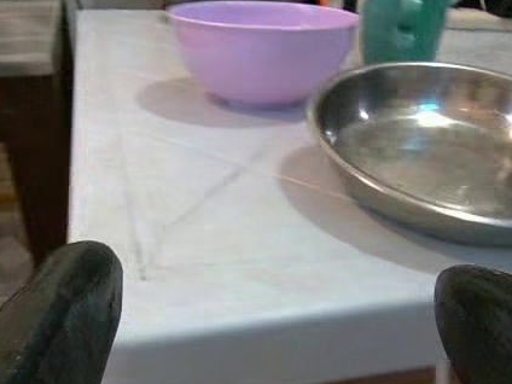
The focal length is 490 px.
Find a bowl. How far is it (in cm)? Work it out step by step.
Position in the image: (255, 51)
Edges: (182, 49), (345, 57)
Size in the image = sqrt((345 - 182)^2 + (57 - 49)^2) = 163 px
Physical size: about 11.6 cm
Depth = focal length * physical size / size in the image = 490 * 11.6 / 163 = 34.9 cm
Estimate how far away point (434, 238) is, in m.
0.222
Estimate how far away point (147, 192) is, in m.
0.244
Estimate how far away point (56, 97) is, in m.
0.498
